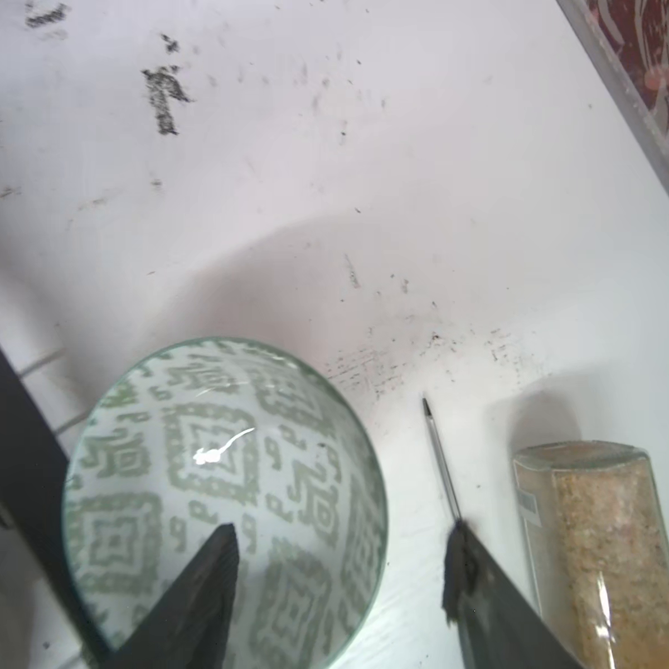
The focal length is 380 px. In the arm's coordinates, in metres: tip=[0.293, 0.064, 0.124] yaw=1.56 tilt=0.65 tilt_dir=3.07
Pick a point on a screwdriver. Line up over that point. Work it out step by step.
Screwdriver: at (442, 463)
Where the gripper would land: (332, 483)
Gap right in the image ≈ 0.063 m
Gap up in the image ≈ 0.002 m
Image right, in the arm's axes = (cos(yaw), sin(yaw)) = (cos(1.56), sin(1.56)) = (0.011, 1.000)
Image up, in the arm's axes = (-sin(yaw), cos(yaw)) = (-1.000, 0.011)
Move = gap right × image right + gap up × image up = 0.063 × (0.011, 1.000) + 0.002 × (-1.000, 0.011) = (-0.001, 0.063) m
Target = tip + move = (0.293, 0.064) + (-0.001, 0.063) = (0.292, 0.127) m
Distance to move = √((-0.001)² + 0.063²) = 0.063 m
Lined up before moving (within 0.02 m)? 0.063 ≥ 0.02, so no
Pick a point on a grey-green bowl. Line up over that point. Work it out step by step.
Grey-green bowl: at (224, 492)
Where the gripper would land: (332, 483)
Gap right in the image ≈ -0.050 m
Gap up in the image ≈ -0.006 m
Image right, in the arm's axes = (cos(yaw), sin(yaw)) = (cos(1.56), sin(1.56)) = (0.011, 1.000)
Image up, in the arm's axes = (-sin(yaw), cos(yaw)) = (-1.000, 0.011)
Move = gap right × image right + gap up × image up = -0.050 × (0.011, 1.000) + (-0.006) × (-1.000, 0.011) = (0.005, -0.050) m
Target = tip + move = (0.293, 0.064) + (0.005, -0.050) = (0.298, 0.014) m
Distance to move = √(0.005² + (-0.050)²) = 0.050 m
Lined up before moving (within 0.02 m)? 0.050 ≥ 0.02, so no
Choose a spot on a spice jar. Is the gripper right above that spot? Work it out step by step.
Spice jar: at (604, 551)
Where the gripper would land: (332, 483)
Gap right in the image ≈ 0.118 m
Gap up in the image ≈ -0.028 m
Image right, in the arm's axes = (cos(yaw), sin(yaw)) = (cos(1.56), sin(1.56)) = (0.011, 1.000)
Image up, in the arm's axes = (-sin(yaw), cos(yaw)) = (-1.000, 0.011)
Move = gap right × image right + gap up × image up = 0.118 × (0.011, 1.000) + (-0.028) × (-1.000, 0.011) = (0.029, 0.118) m
Target = tip + move = (0.293, 0.064) + (0.029, 0.118) = (0.322, 0.182) m
Distance to move = √(0.029² + 0.118²) = 0.122 m
Lined up (within 0.02 m)? 0.122 ≥ 0.02, so no
